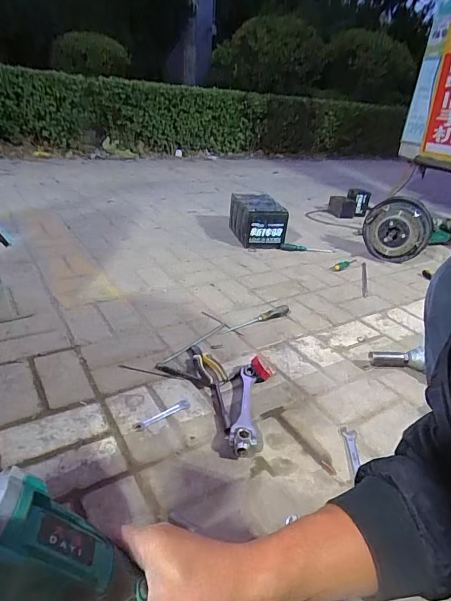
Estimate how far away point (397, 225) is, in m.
1.548
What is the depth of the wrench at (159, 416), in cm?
75.6
